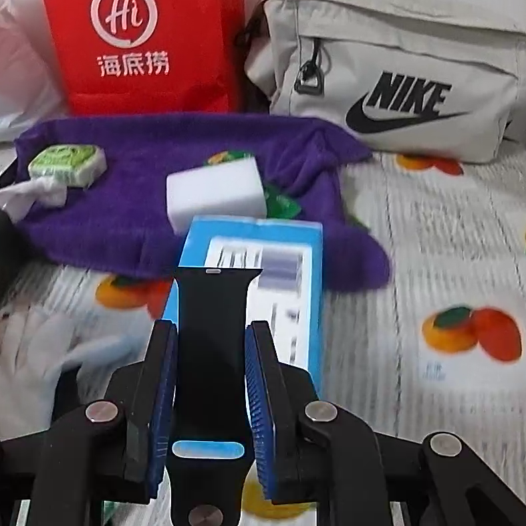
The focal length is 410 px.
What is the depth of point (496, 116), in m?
0.372
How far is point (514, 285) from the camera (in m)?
0.275
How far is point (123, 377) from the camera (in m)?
0.094
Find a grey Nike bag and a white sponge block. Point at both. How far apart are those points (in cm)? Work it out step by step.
Grey Nike bag: pixel (412, 73), depth ≈ 37.5 cm
White sponge block: pixel (226, 188), depth ≈ 33.3 cm
Gap in the image plane ≈ 23.7 cm
Depth gap = 37.5 - 33.3 = 4.2 cm
Straight-line distance = √(gap in the image plane² + depth gap²) = √(23.7² + 4.2²) = 24.1 cm
